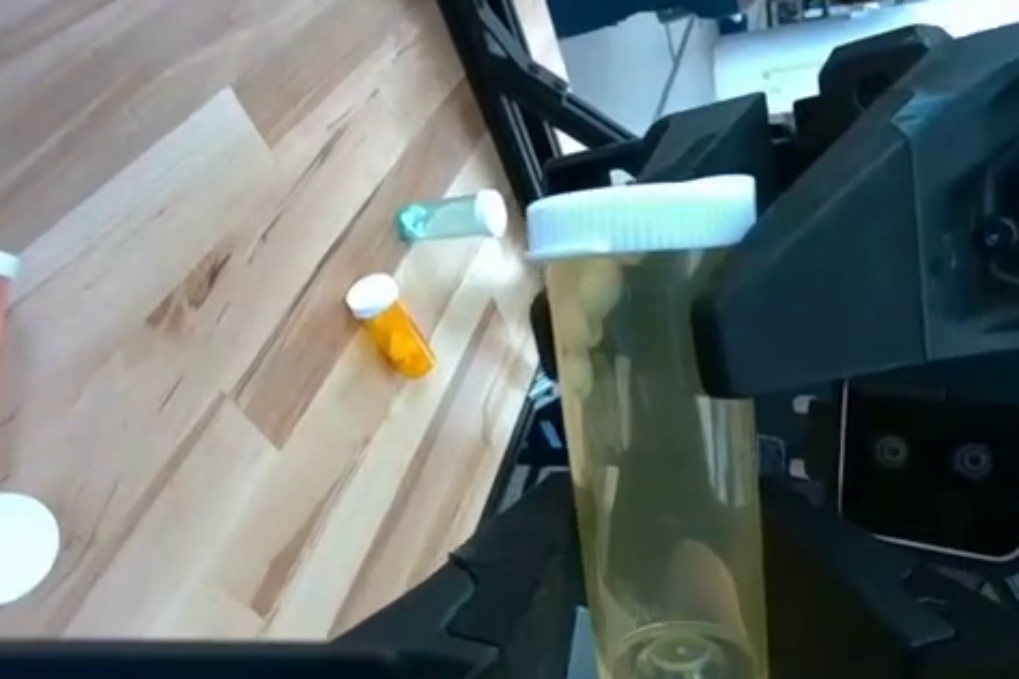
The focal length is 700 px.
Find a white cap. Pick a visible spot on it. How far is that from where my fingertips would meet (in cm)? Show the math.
Where the fingertips would meet: pixel (671, 508), depth ≈ 11.0 cm
White cap: pixel (641, 215), depth ≈ 8.0 cm
Ahead = object depth - fingertip depth = 8.0 - 11.0 = -3.0 cm
Right of the fingertips ≈ -0.6 cm
Down from the fingertips ≈ -3.9 cm
Distance = √(ahead² + right² + down²) = √((-3.0)² + (-0.6)² + (-3.9)²) = 5.0 cm
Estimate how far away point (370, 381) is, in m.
0.390
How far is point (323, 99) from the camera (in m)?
0.358
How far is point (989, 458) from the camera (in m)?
0.140
